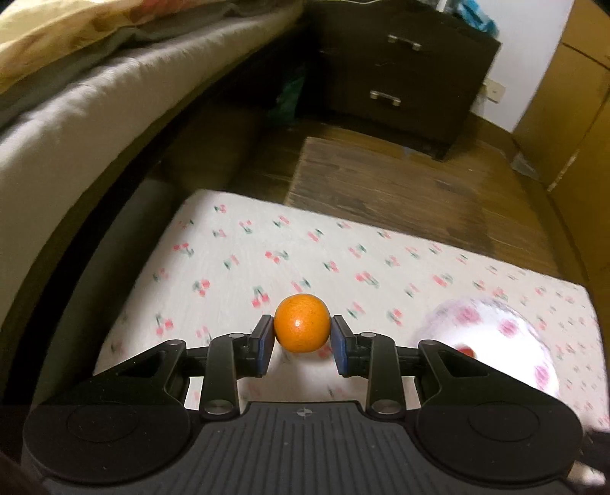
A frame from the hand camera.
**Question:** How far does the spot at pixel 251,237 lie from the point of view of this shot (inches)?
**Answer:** 10.0 in.

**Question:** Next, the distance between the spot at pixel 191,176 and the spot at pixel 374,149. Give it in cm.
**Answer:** 71.9 cm.

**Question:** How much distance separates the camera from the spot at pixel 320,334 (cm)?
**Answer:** 14.3 cm.

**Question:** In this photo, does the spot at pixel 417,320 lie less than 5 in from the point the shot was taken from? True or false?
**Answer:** False.

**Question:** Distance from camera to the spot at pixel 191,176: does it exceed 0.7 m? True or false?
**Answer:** False.

